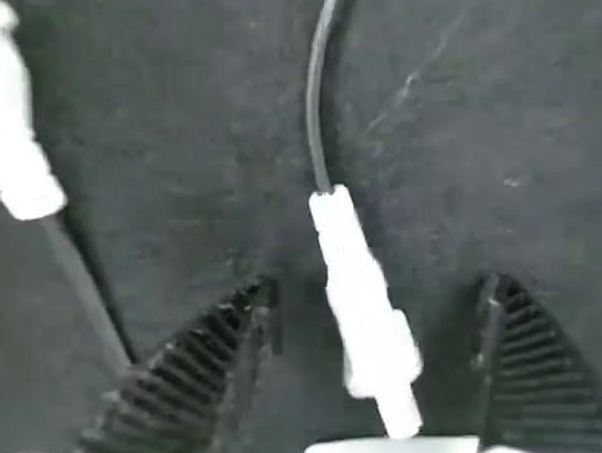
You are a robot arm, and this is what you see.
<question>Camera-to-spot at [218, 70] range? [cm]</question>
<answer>The spot at [218, 70] sits about 11.0 cm away.</answer>
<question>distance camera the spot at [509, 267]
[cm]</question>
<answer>12.8 cm, roughly.</answer>
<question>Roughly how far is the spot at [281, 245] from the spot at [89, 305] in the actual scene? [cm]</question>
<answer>Roughly 4.9 cm in a straight line.</answer>
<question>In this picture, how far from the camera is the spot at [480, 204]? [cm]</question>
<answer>Its depth is about 12.1 cm.</answer>
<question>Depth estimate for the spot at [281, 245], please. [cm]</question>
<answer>Maybe 12.8 cm.</answer>
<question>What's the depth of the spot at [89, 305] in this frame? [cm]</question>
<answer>I'd say 13.7 cm.</answer>
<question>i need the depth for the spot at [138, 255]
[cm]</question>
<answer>I'd estimate 13.0 cm.</answer>
